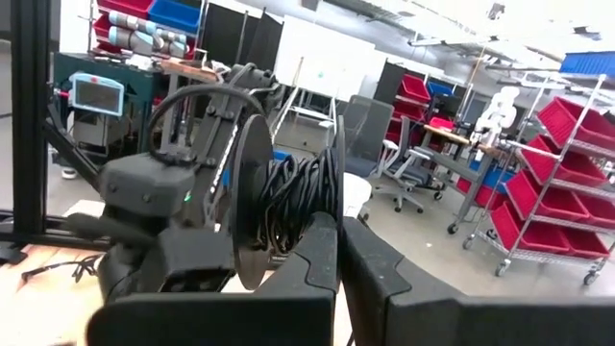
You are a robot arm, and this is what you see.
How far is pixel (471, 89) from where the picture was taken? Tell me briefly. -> The distance from the camera to pixel (471, 89) is 191.0 in.
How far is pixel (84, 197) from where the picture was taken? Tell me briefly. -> The distance from the camera to pixel (84, 197) is 81.1 in.
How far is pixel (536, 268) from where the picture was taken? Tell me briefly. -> The distance from the camera to pixel (536, 268) is 119.9 in.
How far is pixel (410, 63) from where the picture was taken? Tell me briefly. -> The distance from the camera to pixel (410, 63) is 200.8 in.
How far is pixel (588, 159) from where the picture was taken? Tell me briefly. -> The distance from the camera to pixel (588, 159) is 102.4 in.
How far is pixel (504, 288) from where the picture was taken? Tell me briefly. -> The distance from the camera to pixel (504, 288) is 98.4 in.
